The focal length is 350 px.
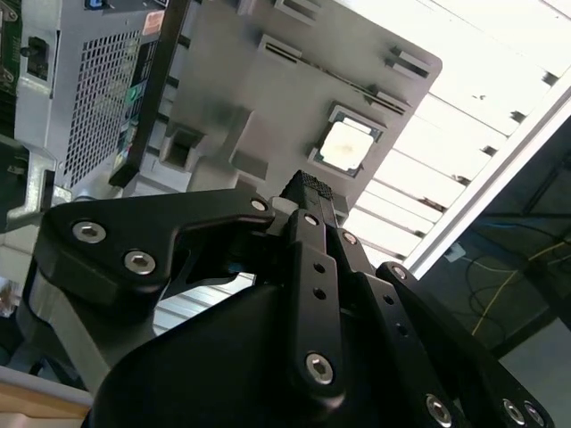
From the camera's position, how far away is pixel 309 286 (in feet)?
0.282

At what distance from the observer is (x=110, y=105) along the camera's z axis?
268 millimetres

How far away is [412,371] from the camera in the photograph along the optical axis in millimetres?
74

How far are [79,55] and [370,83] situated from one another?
0.238 metres

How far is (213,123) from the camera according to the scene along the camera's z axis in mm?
355

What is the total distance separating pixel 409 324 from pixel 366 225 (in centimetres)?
33.6

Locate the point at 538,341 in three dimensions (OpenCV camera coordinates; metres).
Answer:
(1.177, 0.600, 1.616)

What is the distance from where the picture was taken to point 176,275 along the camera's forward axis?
0.097 metres

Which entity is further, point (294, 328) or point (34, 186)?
point (34, 186)

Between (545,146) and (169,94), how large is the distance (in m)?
1.287

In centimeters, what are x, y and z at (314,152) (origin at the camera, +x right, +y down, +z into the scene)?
(3.0, -5.9, 35.5)

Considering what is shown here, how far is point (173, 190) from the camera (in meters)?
0.406

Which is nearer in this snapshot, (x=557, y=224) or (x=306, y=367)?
(x=306, y=367)

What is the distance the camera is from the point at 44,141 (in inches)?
7.73

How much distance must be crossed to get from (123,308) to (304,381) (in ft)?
0.124

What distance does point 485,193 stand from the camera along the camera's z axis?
0.389 metres
